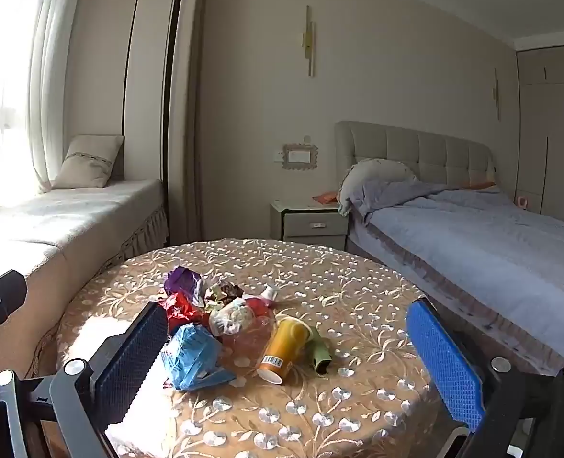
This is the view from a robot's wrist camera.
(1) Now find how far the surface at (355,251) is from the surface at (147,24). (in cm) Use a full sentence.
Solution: The surface at (147,24) and the surface at (355,251) sit about 201cm from each other.
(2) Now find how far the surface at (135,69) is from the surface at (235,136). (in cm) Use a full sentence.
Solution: The surface at (235,136) and the surface at (135,69) sit about 88cm from each other.
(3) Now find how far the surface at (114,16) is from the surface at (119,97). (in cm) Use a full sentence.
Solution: The surface at (119,97) and the surface at (114,16) sit about 61cm from each other.
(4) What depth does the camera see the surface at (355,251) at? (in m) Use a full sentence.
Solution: The camera sees the surface at (355,251) at a depth of 1.92m.
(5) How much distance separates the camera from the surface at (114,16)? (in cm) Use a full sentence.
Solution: The depth of the surface at (114,16) is 130cm.
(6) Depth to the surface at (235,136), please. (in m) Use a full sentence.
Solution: The surface at (235,136) appears at a camera distance of 2.06m.
